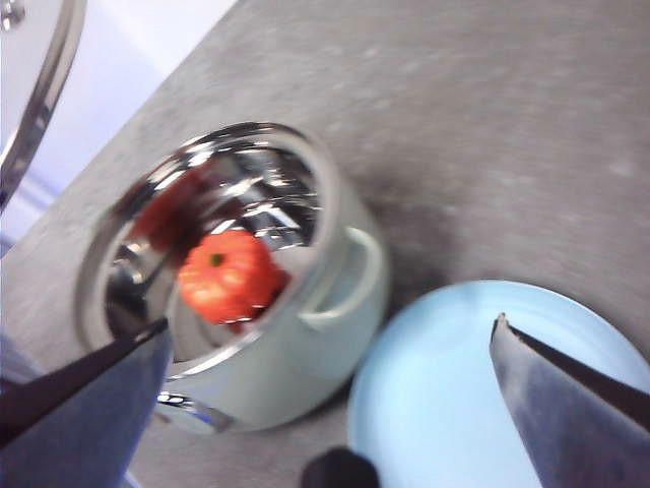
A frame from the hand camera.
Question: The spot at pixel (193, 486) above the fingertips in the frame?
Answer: no

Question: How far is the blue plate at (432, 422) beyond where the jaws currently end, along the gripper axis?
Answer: 0.151 meters

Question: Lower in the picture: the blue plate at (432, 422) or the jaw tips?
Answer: the blue plate at (432, 422)

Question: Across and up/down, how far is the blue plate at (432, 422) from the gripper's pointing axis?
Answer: right: 0.073 meters, down: 0.172 meters

